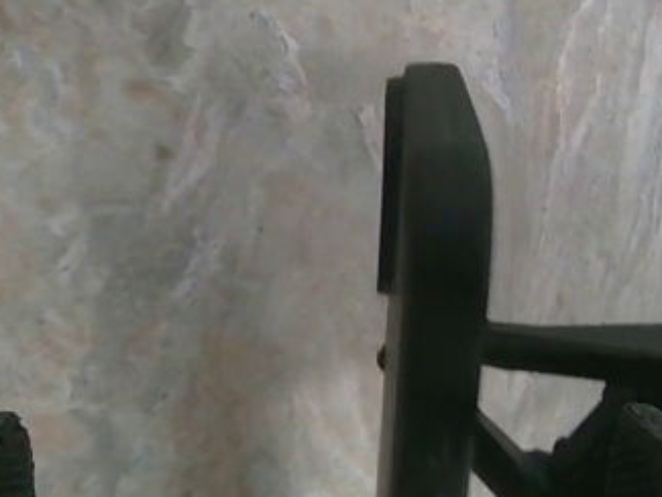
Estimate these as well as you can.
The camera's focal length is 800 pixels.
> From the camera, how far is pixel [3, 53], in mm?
169
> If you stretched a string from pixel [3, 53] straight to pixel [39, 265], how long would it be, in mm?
47
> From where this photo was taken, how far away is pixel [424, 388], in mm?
98
